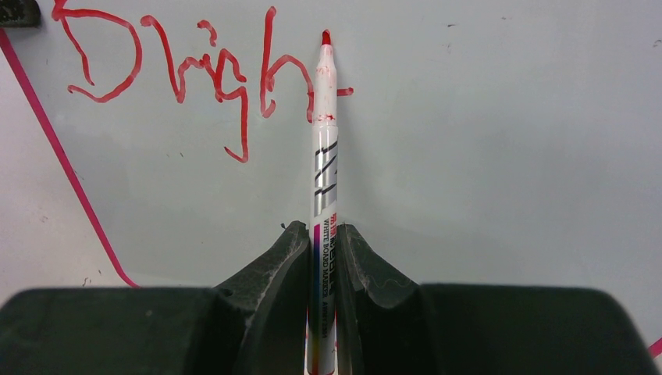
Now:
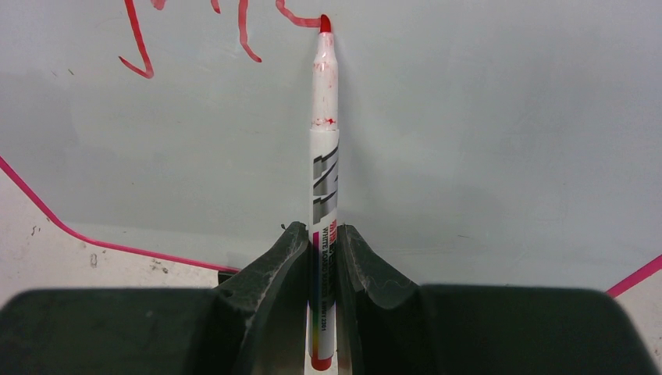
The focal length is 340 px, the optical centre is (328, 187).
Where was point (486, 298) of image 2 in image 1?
on the gripper
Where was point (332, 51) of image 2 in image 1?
moved
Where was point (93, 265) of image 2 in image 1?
hidden
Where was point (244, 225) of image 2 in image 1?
hidden
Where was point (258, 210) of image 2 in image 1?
hidden
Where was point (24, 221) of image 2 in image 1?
[79, 272]
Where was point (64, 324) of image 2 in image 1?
on the gripper
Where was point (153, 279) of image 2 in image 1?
hidden
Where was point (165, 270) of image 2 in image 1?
hidden
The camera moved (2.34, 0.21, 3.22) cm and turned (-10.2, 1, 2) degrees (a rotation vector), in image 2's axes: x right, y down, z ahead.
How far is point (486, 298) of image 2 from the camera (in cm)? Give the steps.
Match in image 1: it moves with the camera, so can't triangulate
Estimated depth ≈ 3.1 cm
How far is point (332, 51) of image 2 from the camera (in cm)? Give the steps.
Match in image 1: it moved, so can't triangulate
Estimated depth ≈ 10.4 cm
